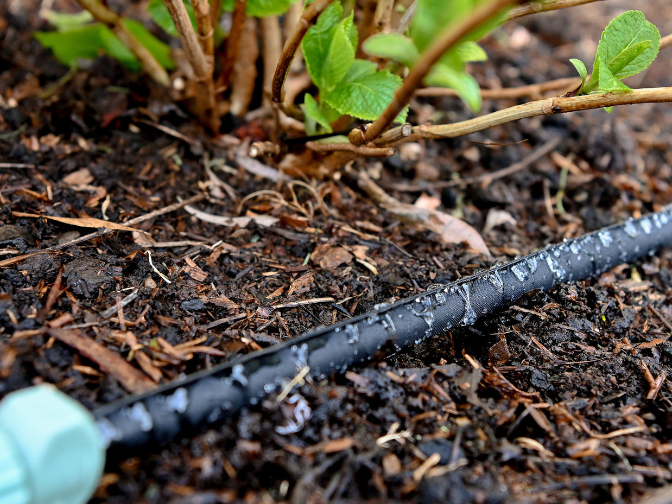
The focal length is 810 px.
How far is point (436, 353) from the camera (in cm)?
32.1
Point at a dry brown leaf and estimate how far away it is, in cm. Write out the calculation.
Pixel: (82, 222)
Edge pixels: (12, 212), (142, 230)
Span in pixels = √((142 - 12)² + (230 - 212)²) = 131 px
Physical span ≈ 5.5 cm
Depth = focal length · physical span / span in pixels = 810 · 5.5 / 131 = 34.0 cm
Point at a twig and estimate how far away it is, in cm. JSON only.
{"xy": [574, 81], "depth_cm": 39.4}
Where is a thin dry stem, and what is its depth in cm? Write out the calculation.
Pixel: (245, 70)
Edge pixels: (238, 115), (253, 17)
Span in pixels = √((253 - 238)² + (115 - 17)²) = 99 px
Physical span ≈ 5.0 cm
Depth = focal length · physical span / span in pixels = 810 · 5.0 / 99 = 40.9 cm
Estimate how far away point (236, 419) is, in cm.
27.5
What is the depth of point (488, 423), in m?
0.293
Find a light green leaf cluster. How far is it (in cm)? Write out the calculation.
Pixel: (99, 40)
Edge pixels: (33, 32), (169, 50)
Span in pixels = √((169 - 33)² + (50 - 32)²) = 137 px
Physical span ≈ 6.8 cm
Depth = focal length · physical span / span in pixels = 810 · 6.8 / 137 = 40.2 cm
